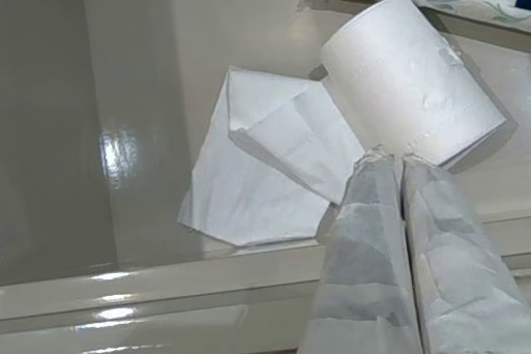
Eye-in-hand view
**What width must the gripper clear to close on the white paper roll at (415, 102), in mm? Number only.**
101

